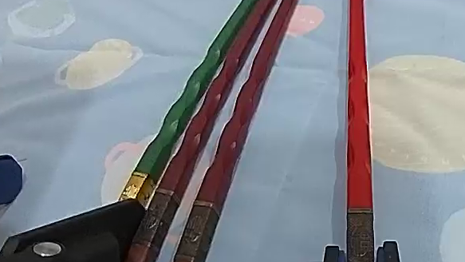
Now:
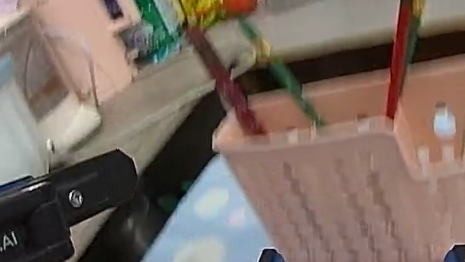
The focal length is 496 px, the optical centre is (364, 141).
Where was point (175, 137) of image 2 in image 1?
out of view
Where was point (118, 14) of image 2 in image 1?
out of view
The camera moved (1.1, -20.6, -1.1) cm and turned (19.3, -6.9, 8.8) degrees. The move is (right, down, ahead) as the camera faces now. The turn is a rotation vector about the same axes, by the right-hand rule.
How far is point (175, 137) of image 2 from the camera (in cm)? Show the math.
In image 1: out of view, so can't triangulate
Depth by eye ≈ 77.4 cm
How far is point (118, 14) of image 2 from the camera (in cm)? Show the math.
In image 1: out of view, so can't triangulate
Depth by eye ≈ 78.6 cm
